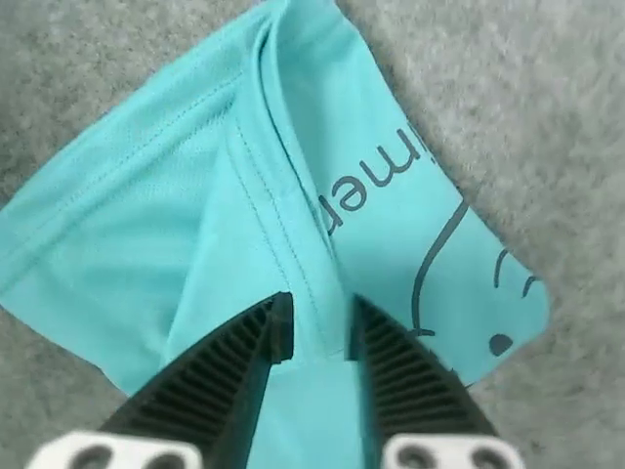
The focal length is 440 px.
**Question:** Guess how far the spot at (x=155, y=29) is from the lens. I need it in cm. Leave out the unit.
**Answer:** 16.8

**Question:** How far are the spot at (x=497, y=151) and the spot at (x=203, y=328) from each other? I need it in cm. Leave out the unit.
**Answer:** 13.5

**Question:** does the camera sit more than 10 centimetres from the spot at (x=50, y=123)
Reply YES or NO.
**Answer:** YES

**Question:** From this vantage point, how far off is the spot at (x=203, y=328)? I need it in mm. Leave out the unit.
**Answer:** 155

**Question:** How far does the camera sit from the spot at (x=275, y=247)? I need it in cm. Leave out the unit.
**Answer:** 15.0

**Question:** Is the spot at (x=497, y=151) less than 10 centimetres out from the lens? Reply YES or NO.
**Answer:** NO

